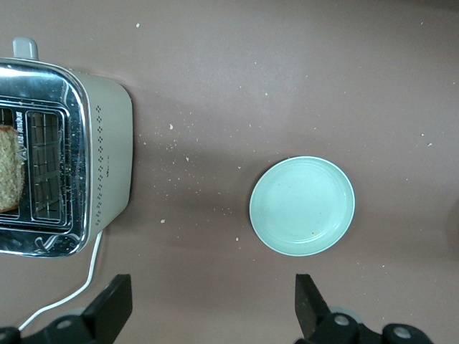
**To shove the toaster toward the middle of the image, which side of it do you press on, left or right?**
left

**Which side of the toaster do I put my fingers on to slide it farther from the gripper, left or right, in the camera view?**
right

